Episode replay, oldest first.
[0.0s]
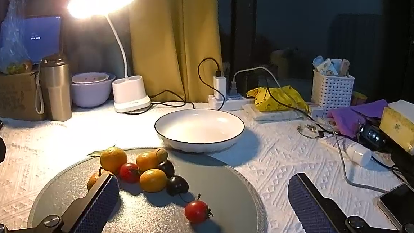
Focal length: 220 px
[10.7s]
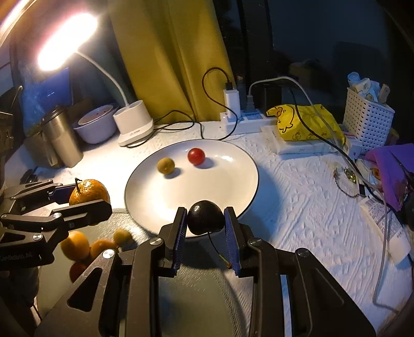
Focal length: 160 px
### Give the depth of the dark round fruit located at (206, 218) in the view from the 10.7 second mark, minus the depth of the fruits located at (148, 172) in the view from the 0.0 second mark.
-17.5 cm

